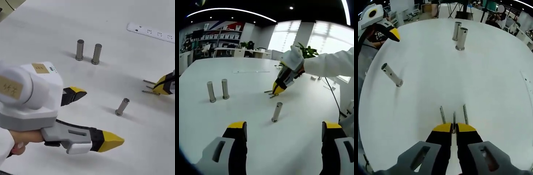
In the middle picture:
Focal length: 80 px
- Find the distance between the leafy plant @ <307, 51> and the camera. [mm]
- 741 millimetres
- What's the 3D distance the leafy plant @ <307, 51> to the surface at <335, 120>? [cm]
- 80.5 centimetres
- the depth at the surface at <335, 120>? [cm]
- 21.6 centimetres
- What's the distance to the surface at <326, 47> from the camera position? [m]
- 1.635 metres
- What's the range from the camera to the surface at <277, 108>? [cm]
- 18.0 centimetres
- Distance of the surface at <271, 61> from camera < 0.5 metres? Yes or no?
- no
